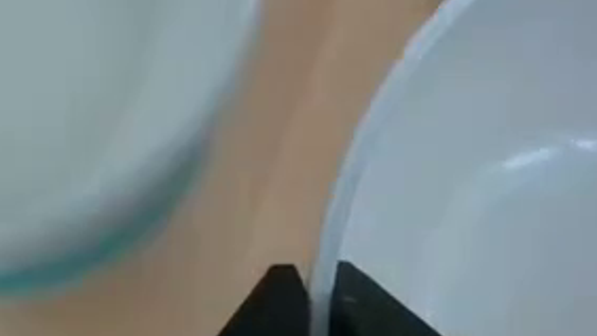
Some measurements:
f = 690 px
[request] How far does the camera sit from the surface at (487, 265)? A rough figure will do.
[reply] 14 centimeters from the camera.
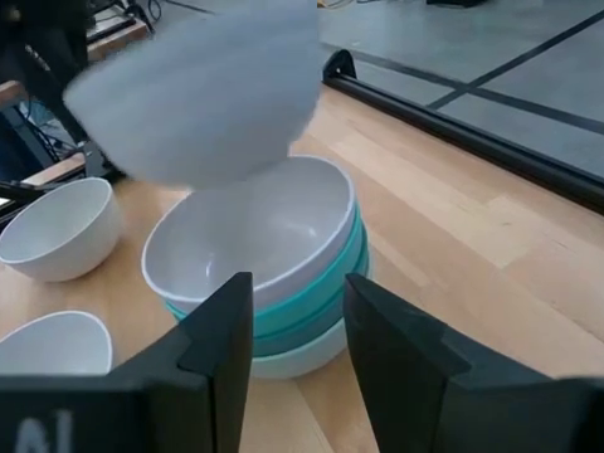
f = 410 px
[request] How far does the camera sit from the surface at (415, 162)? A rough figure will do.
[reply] 48 centimeters from the camera.
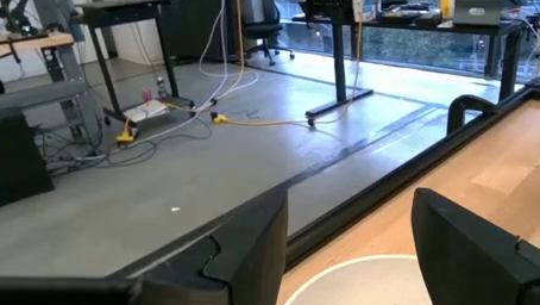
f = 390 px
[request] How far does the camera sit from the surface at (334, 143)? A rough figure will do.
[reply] 268 centimeters from the camera.
